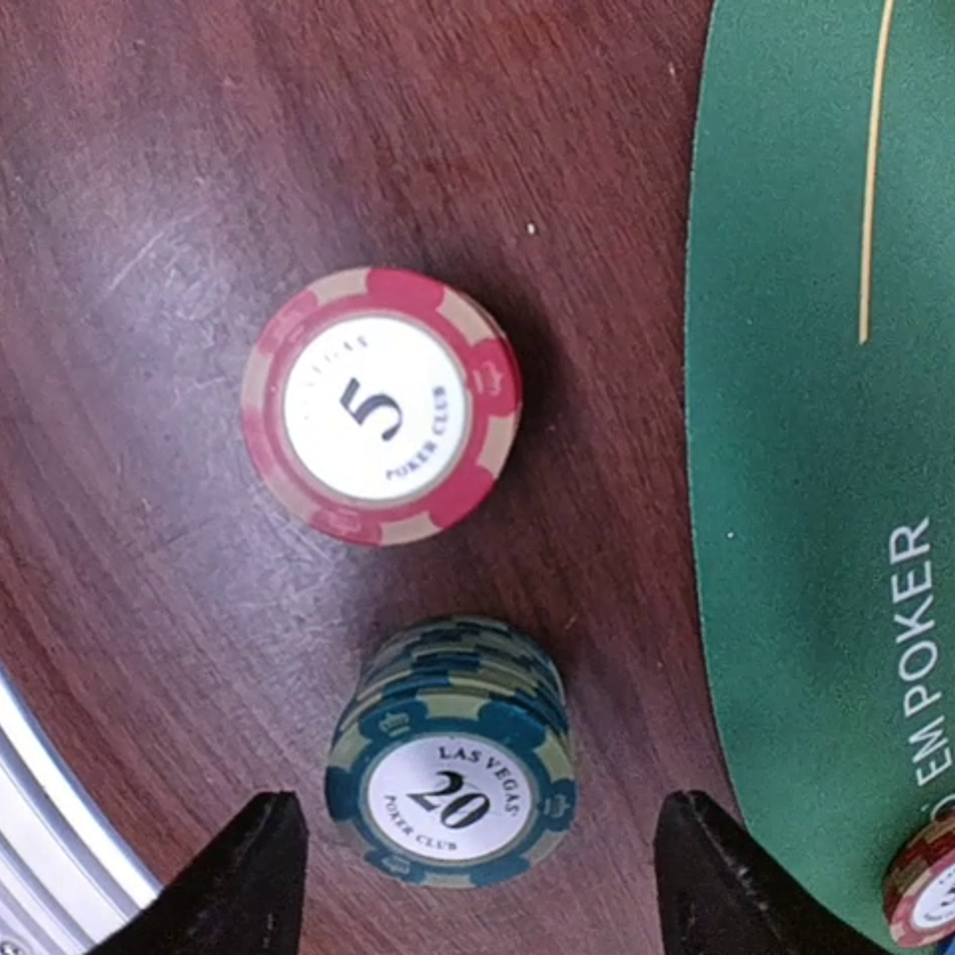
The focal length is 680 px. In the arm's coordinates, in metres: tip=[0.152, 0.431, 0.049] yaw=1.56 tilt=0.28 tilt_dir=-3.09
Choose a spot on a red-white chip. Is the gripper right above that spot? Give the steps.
Red-white chip: at (382, 382)
Going straight down, the gripper lands at: (480, 821)
Error right in the picture ~ -0.013 m
Error up in the picture ~ 0.067 m
Picture right, in the arm's axes = (cos(yaw), sin(yaw)) = (cos(1.56), sin(1.56)) = (0.011, 1.000)
Picture up, in the arm's axes = (-sin(yaw), cos(yaw)) = (-1.000, 0.011)
Move = error right * picture right + error up * picture up = -0.013 * (0.011, 1.000) + 0.067 * (-1.000, 0.011) = (-0.067, -0.012) m
Goal = tip + move = (0.152, 0.431) + (-0.067, -0.012) = (0.085, 0.419) m
Length of the move = sqrt((-0.067)**2 + (-0.012)**2) = 0.068 m
Lined up (within 0.02 m)? 0.068 >= 0.02, so no
